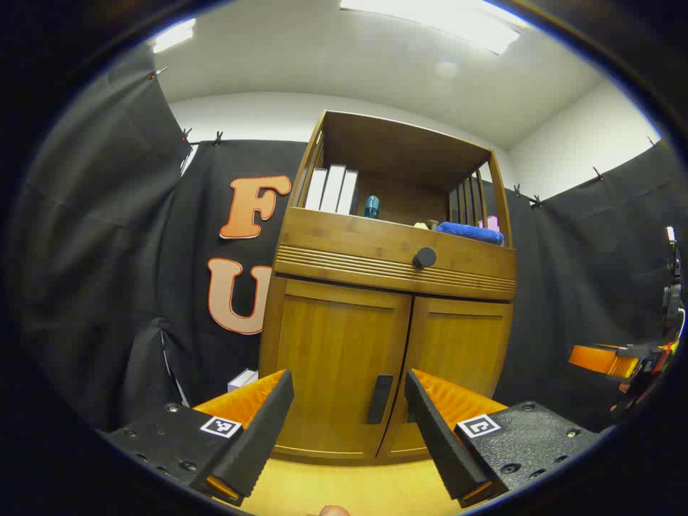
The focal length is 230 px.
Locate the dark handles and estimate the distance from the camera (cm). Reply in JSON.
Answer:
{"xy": [380, 399], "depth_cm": 37.2}

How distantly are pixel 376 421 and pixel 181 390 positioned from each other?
923 mm

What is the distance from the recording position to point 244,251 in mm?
832

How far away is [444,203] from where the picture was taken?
0.939 m

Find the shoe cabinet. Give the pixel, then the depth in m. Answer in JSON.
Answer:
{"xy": [388, 287], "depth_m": 0.431}

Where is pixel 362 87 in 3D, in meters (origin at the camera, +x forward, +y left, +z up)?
(1.747, -0.176, 2.011)

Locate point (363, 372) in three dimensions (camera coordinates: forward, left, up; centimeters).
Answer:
(40.8, -3.8, -26.1)

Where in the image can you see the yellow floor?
(352, 487)

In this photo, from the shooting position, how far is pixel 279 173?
0.941m

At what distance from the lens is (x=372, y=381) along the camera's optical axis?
40.4cm

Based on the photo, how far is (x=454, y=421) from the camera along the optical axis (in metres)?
0.069

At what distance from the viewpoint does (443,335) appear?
431 millimetres

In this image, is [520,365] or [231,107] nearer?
[520,365]

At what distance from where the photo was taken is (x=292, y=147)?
100.1 cm

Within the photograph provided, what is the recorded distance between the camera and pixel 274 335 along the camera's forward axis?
0.403 meters

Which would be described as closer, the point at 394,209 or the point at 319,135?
the point at 319,135

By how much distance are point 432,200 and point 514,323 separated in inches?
31.04

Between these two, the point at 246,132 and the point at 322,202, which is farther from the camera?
the point at 246,132

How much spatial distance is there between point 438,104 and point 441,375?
254.4cm

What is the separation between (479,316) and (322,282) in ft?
1.184
